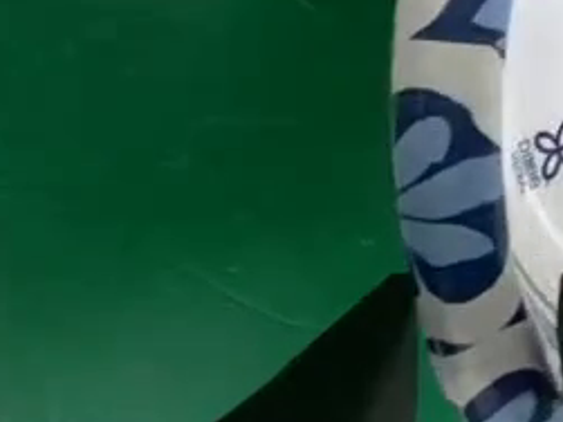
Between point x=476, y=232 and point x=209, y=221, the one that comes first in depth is point x=476, y=232.
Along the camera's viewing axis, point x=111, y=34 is 112 mm out.
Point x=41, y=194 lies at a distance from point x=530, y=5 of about 84 mm.
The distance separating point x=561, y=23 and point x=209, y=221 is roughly 70 mm.
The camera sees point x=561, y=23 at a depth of 125 mm.
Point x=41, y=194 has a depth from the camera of 113 mm.
